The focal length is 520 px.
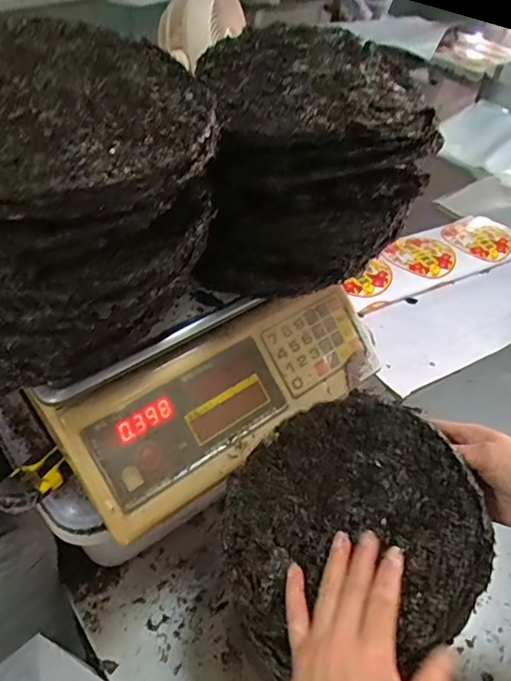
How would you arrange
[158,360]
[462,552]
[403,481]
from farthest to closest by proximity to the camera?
[158,360] → [403,481] → [462,552]

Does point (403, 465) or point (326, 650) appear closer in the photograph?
point (326, 650)

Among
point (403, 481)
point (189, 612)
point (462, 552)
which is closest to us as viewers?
point (462, 552)

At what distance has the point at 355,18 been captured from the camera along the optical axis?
2041 mm

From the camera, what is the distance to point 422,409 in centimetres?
75.6

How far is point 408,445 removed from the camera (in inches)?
16.08

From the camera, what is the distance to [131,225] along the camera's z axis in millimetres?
325

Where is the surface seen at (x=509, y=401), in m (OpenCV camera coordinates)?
(0.386, 0.093, 0.787)

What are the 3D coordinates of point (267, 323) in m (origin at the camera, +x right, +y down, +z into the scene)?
(0.012, -0.017, 0.514)

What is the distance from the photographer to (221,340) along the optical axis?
48.6cm

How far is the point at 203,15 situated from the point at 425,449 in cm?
103.8

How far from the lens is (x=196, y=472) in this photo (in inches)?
18.02

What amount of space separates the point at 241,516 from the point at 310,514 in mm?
60

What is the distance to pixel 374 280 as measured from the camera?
89.0cm

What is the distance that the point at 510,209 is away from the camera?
1.231 m

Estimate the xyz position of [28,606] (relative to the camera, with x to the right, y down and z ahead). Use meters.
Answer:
(-0.233, 0.274, 0.530)

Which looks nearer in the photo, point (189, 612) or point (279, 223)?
point (279, 223)

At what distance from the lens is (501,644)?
0.550 m

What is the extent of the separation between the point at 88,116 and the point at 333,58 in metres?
0.233

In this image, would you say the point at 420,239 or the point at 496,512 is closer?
the point at 496,512

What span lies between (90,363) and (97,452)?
78mm

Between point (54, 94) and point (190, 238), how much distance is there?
0.406 feet
